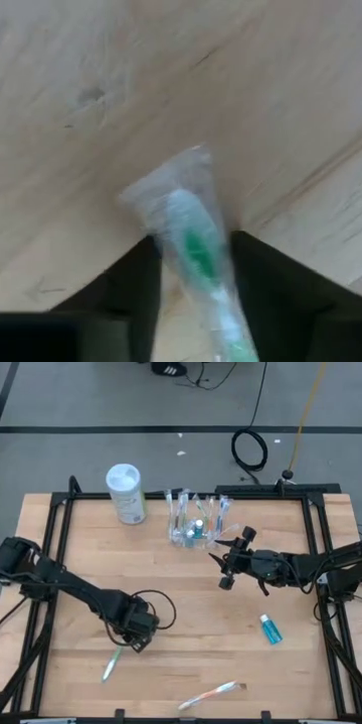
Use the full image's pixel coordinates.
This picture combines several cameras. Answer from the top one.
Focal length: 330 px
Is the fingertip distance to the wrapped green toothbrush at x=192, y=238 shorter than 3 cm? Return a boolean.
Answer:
True
